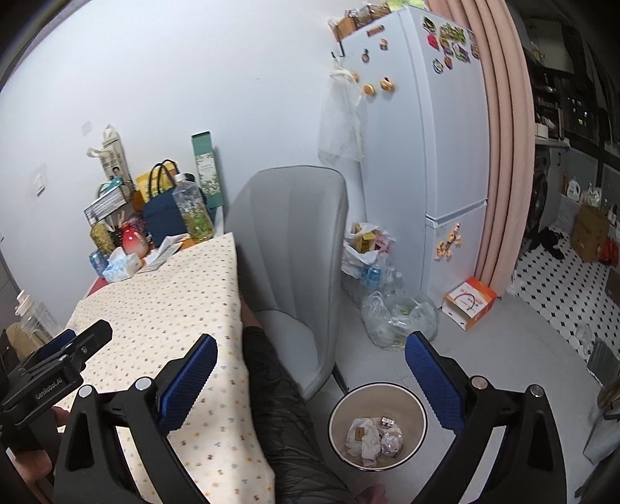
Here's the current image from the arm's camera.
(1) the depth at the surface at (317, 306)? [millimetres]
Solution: 544 millimetres
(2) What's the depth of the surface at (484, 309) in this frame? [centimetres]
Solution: 100.9 centimetres
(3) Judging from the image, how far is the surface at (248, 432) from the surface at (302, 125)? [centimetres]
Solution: 119.1 centimetres
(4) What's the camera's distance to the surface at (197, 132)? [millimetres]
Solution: 880 millimetres
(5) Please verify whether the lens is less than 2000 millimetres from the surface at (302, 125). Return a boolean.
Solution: true
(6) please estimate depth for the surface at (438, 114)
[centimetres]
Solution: 61.0 centimetres
